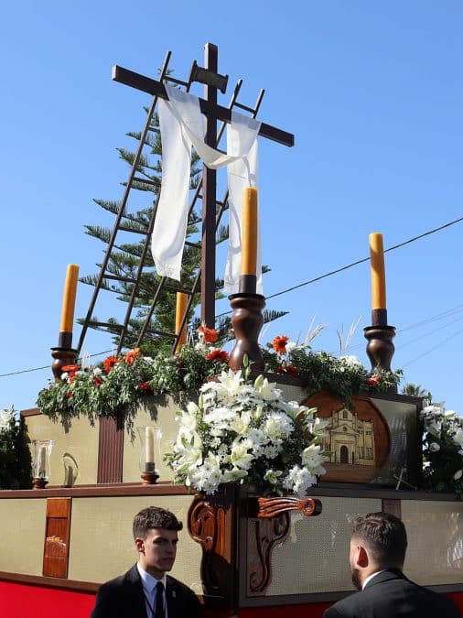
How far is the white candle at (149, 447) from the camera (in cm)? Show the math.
Opposite edges: (149, 426), (149, 463)
Real size ≈ 22.4 cm
Size in the image = 463 − 426 = 37 px
Focal length ≈ 830 px
Depth = focal length × real size / size in the image = 830 × 22.4 / 37 = 502.5 cm
